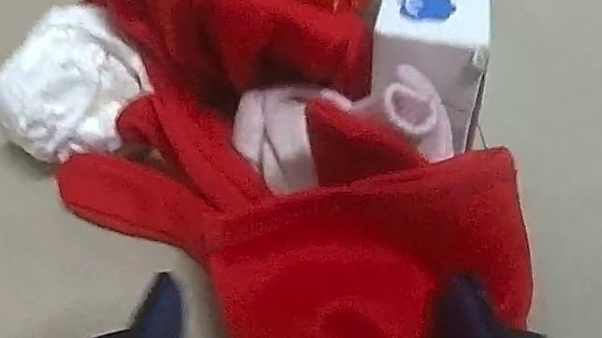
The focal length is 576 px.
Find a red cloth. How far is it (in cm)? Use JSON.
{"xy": [344, 320], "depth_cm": 10.6}
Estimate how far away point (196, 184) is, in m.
0.151
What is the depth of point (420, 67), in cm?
14.9
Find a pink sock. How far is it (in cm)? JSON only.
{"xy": [281, 139], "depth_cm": 14.8}
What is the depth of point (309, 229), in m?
0.112
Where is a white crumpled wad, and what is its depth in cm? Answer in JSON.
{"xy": [63, 86], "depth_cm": 15.3}
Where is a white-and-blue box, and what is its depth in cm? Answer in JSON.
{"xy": [437, 2], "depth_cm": 15.6}
